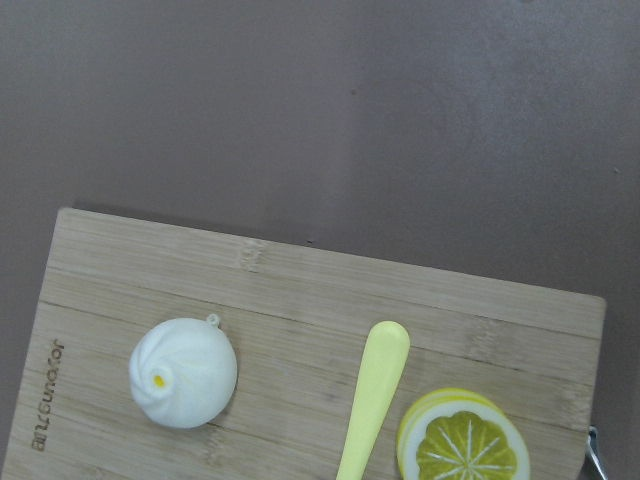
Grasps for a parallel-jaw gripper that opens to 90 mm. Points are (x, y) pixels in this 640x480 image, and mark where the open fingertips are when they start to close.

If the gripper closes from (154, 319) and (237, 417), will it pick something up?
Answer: Yes

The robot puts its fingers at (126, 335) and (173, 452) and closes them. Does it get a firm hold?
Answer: No

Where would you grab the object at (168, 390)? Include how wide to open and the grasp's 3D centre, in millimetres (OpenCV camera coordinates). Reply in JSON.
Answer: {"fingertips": [[175, 300], [209, 443]], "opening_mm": 81, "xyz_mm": [-73, 74, 261]}

